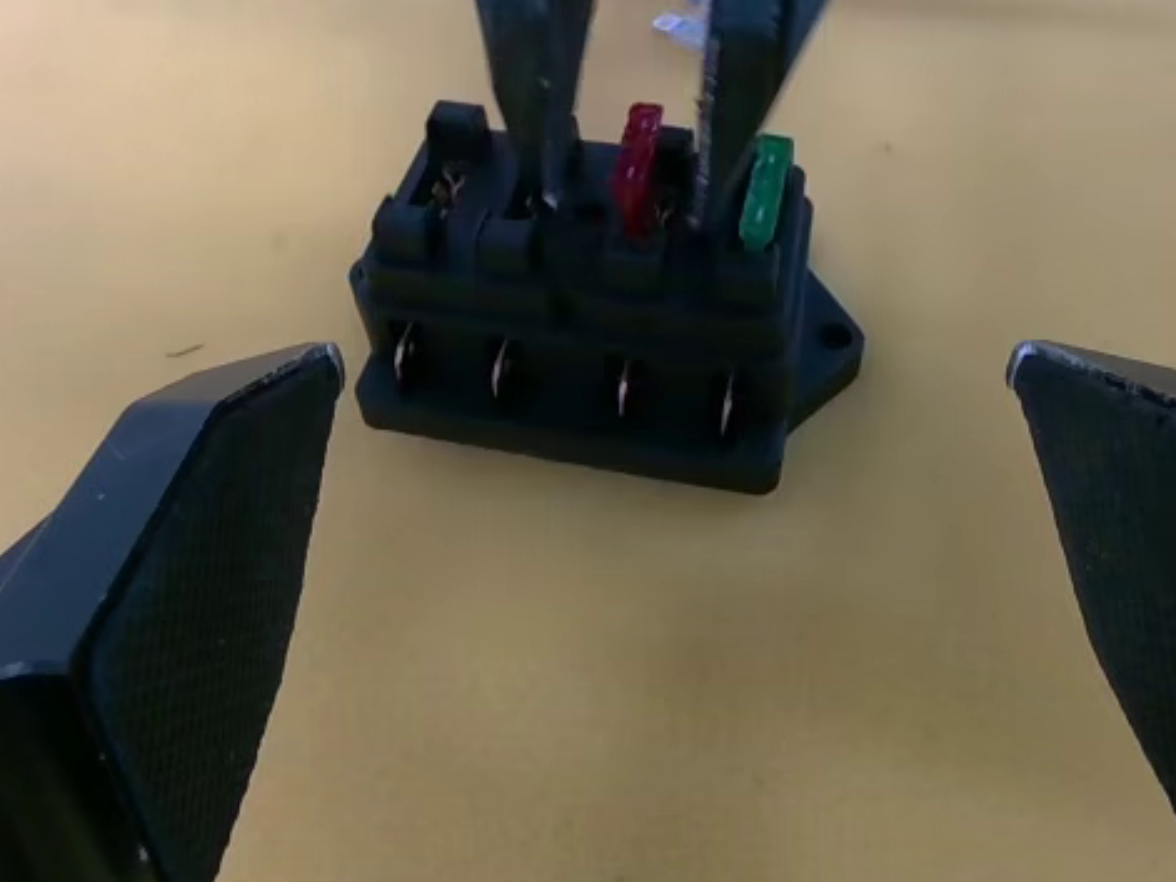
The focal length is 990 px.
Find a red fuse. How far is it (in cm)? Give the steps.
Location: (642, 163)
Edges: (626, 230), (644, 104)
Apparent span = √((644 - 626)² + (230 - 104)²) = 127 px
Physical span ≈ 1.8 cm
Depth = focal length · physical span / apparent span = 990 · 1.8 / 127 = 14.0 cm
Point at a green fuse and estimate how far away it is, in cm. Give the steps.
Location: (767, 188)
Edges: (752, 251), (777, 136)
Apparent span = √((777 - 752)² + (251 - 136)²) = 118 px
Physical span ≈ 1.6 cm
Depth = focal length · physical span / apparent span = 990 · 1.6 / 118 = 13.4 cm
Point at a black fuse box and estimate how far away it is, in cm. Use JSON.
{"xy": [585, 358], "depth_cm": 14.7}
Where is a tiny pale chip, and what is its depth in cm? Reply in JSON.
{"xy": [672, 21], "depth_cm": 21.2}
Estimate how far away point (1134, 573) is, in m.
0.081
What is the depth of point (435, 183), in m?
0.150
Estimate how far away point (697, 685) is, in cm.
13.1
